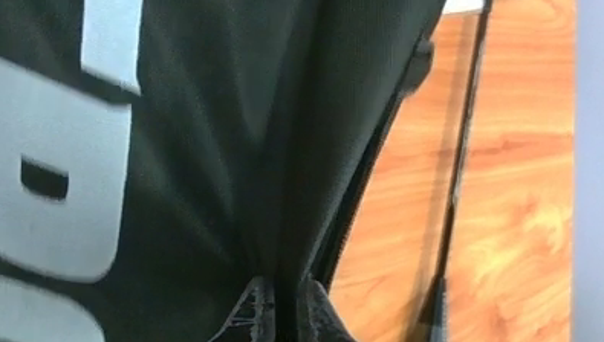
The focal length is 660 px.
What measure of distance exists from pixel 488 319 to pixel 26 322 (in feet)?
1.31

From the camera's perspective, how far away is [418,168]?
42.8 centimetres

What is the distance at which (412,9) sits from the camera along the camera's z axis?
15.8 centimetres

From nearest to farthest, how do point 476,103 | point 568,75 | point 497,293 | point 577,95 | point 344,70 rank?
point 344,70 < point 476,103 < point 497,293 < point 568,75 < point 577,95

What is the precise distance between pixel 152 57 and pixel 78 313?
0.08 meters

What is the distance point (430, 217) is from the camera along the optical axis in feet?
1.45

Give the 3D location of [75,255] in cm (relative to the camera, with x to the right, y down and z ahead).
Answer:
(-6.9, 2.6, 19.8)

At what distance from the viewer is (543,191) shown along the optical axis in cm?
58.6

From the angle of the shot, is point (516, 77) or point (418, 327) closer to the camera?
point (418, 327)

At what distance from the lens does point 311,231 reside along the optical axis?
140 millimetres

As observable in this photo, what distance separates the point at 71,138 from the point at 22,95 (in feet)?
0.06

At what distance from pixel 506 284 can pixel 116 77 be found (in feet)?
1.38

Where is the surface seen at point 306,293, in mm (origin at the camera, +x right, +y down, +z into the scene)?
(1, 24, 128)

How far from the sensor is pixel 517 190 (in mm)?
544

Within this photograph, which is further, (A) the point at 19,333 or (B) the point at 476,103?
(B) the point at 476,103

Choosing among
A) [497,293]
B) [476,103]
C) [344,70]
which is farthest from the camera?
[497,293]

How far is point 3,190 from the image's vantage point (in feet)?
0.61

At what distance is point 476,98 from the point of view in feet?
1.59

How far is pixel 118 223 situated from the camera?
20.3 cm

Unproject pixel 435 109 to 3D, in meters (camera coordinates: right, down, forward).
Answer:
(0.087, -0.040, 0.441)

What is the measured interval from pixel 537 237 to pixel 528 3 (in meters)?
0.20

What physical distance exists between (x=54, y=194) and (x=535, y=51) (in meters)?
0.47

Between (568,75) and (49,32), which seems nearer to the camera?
(49,32)
